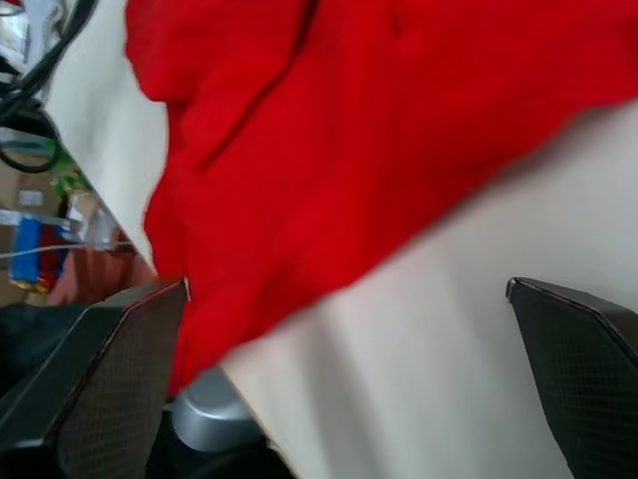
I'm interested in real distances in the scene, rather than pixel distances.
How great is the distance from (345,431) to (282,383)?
0.03 metres

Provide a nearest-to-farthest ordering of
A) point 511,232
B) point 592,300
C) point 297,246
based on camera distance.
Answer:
point 592,300 < point 511,232 < point 297,246

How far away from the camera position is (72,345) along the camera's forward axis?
64 millimetres

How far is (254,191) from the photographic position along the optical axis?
0.575ft

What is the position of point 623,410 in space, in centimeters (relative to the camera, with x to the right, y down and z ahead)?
(4.4, 2.5, 6.3)

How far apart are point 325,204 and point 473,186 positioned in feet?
0.15

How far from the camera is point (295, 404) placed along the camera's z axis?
0.16 meters

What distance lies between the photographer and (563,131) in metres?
0.10

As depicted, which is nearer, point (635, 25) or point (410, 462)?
point (635, 25)

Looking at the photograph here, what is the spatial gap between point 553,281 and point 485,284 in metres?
0.02

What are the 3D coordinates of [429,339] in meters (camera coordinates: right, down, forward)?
(0.029, 0.027, 0.119)

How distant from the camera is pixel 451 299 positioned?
115 millimetres

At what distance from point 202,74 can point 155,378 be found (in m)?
0.15

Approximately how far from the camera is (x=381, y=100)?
0.434 feet

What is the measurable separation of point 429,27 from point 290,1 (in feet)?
0.19

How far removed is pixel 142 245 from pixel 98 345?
7.75 inches

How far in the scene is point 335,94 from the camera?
0.472ft

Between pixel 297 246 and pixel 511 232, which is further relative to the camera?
pixel 297 246

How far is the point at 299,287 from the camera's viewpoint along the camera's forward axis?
15.0 centimetres

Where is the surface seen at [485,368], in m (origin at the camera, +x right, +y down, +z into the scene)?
(0.039, 0.030, 0.104)

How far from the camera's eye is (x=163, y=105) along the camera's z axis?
10.10 inches

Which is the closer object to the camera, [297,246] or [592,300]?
[592,300]

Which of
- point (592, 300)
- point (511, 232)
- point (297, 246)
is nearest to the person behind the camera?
point (592, 300)
